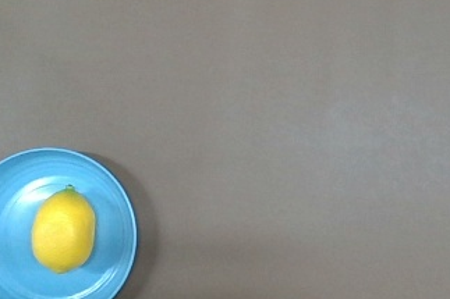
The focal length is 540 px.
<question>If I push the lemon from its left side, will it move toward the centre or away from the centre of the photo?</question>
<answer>toward the centre</answer>
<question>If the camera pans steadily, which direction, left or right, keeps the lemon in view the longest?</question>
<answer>left</answer>
